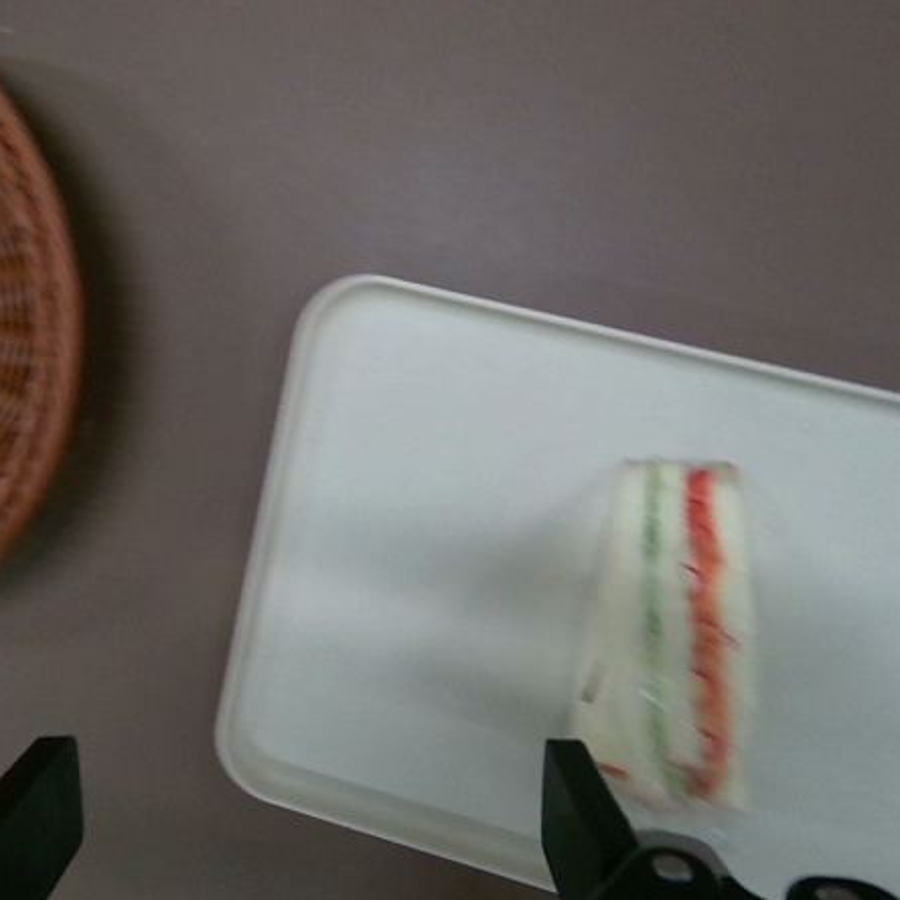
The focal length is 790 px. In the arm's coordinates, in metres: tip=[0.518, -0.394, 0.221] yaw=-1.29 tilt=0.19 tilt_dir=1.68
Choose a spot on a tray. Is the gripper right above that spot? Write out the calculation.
Tray: pixel (459, 430)
Going straight down, the gripper lands at: (431, 546)
Error right in the picture ≈ 0.014 m
Error up in the picture ≈ 0.054 m
Picture right, in the arm's axes = (cos(yaw), sin(yaw)) = (cos(-1.29), sin(-1.29)) = (0.277, -0.961)
Picture up, in the arm's axes = (-sin(yaw), cos(yaw)) = (0.961, 0.277)
Move = error right × picture right + error up × picture up = 0.014 × (0.277, -0.961) + 0.054 × (0.961, 0.277) = (0.056, 0.002) m
Target = tip + move = (0.518, -0.394) + (0.056, 0.002) = (0.574, -0.392) m
Distance to move = √(0.056² + 0.002²) = 0.056 m
Lined up (within 0.02 m)? 0.056 ≥ 0.02, so no
